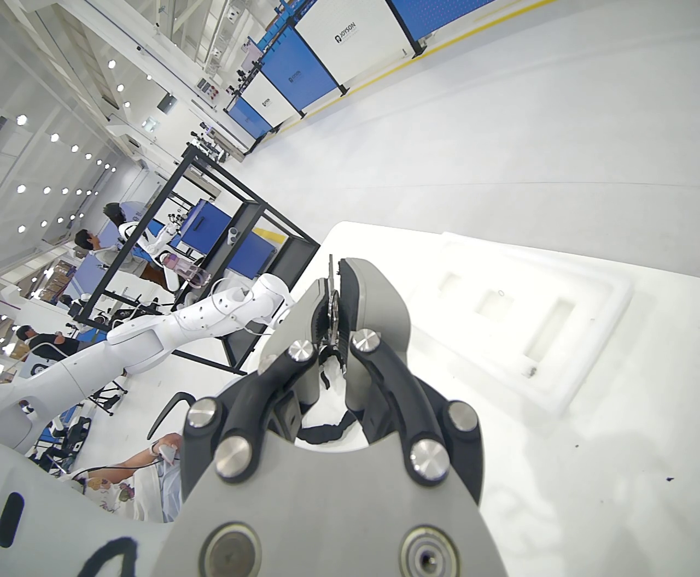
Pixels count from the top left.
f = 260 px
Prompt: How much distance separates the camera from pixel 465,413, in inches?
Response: Around 2.7 in.

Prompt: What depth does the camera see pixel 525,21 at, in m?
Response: 1.855 m from the camera.

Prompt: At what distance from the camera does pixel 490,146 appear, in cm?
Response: It's 149.9 cm away.

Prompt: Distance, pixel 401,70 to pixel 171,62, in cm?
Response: Approximately 385.3 cm.

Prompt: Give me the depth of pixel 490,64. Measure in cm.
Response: Somewhere near 188.0 cm.

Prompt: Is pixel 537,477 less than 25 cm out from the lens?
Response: No

